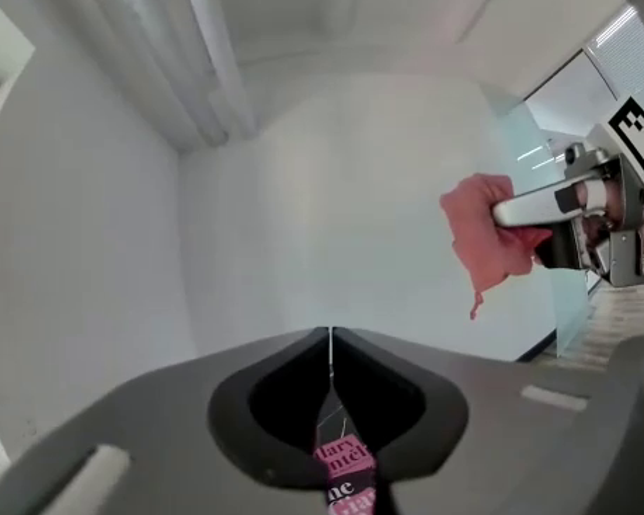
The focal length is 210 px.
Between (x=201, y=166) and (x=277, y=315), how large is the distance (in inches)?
40.11

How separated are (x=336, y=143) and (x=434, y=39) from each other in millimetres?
1573

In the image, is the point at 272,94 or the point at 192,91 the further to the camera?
the point at 272,94

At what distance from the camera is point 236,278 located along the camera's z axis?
44.47 inches

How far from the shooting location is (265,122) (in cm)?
116.7

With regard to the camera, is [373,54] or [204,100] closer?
[204,100]

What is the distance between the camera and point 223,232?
114.3 centimetres

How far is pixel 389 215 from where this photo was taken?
1.108 meters

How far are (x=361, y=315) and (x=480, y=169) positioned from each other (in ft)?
3.966

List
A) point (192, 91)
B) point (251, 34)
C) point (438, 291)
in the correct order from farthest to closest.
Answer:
point (251, 34), point (438, 291), point (192, 91)

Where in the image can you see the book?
(345, 498)

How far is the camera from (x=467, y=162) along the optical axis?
1.118 meters

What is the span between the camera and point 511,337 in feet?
3.387

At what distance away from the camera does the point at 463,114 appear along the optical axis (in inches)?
44.80

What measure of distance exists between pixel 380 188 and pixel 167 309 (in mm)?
1288

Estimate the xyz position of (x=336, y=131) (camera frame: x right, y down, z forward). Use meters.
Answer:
(0.084, -0.771, 1.148)

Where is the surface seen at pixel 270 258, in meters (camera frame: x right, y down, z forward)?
(-0.279, 0.011, 1.127)

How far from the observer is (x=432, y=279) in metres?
1.078
